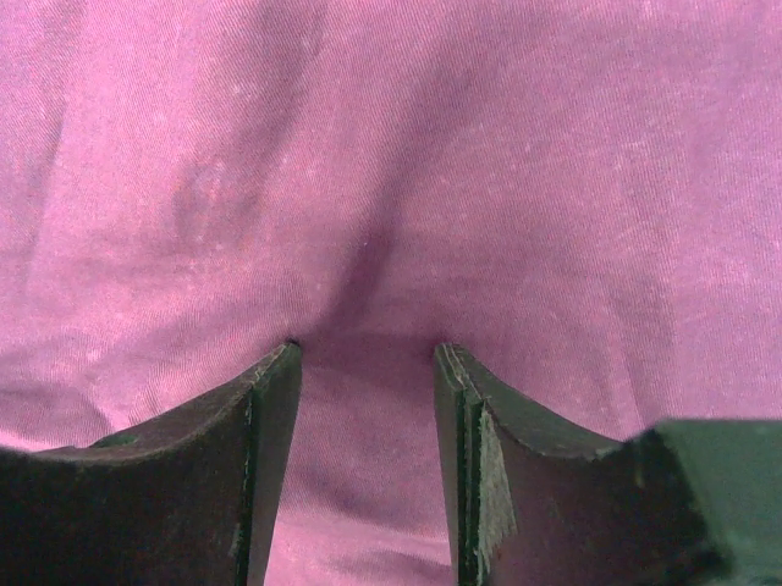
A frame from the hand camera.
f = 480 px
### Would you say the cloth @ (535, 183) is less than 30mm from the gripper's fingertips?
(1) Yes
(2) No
2

